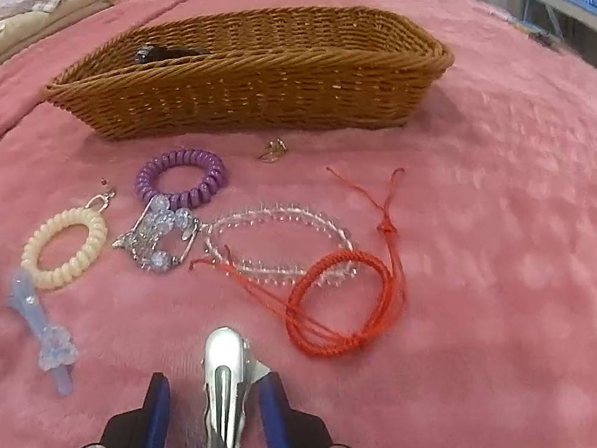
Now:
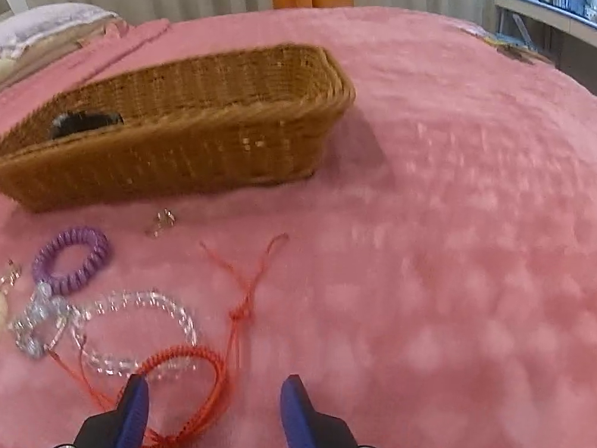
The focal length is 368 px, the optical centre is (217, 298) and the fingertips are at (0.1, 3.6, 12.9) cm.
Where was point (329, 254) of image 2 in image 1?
[442, 188]
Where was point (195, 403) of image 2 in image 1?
[367, 304]
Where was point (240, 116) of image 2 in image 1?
[360, 58]
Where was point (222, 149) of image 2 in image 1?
[337, 87]
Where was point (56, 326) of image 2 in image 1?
[182, 239]
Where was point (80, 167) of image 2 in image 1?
[181, 91]
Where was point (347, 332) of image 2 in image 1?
[473, 251]
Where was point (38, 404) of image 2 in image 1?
[177, 318]
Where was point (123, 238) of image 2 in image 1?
[235, 161]
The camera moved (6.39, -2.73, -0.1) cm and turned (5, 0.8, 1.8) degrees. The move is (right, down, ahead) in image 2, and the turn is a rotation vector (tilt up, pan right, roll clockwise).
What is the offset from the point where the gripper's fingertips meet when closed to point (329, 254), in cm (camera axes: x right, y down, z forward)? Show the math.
In image 1: (442, 188)
Lens distortion: too large to triangulate
Estimated depth ≈ 17.5 cm
Right of the camera ≈ 5.5 cm
Down from the camera ≈ -2.1 cm
From the fingertips = (right, down, depth) − fingertips = (5.5, -2.1, 17.5) − (0.1, 3.6, 12.9) = (5.4, -5.7, 4.6) cm
Would closing now pinch that exact spot? no
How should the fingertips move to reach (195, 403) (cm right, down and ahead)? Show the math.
In image 1: (367, 304)
Lens distortion: small
With the camera's turn undone = (367, 304) rotated by (-5, -0.8, -1.8) degrees = (362, 331)
Disparity in x = 362 − 195 = 167 px
Pixels from centre = 362 − 217 = 145 px
Depth = (focal length × move right − pixels from centre × move ahead) / disparity = (368 × 6.39 − 145 × (-0.1)) / 167 = (2351.52 − (-14.5)) / 167 = 2366.02 / 167 = 14.2 cm
Right of the camera = (x − centre x) × depth / focal length = (195 − 217) × 14.2 / 368 = -0.8 cm
Down from the camera = (y − centre y) × depth / focal length = (403 − 298) × 14.2 / 368 = 4.1 cm
From the fingertips = (right, down, depth) − fingertips = (-0.8, 4.1, 14.2) − (0.1, 3.6, 12.9) = (-0.9, 0.5, 1.3) cm
Would closing now pinch that exact spot? maybe
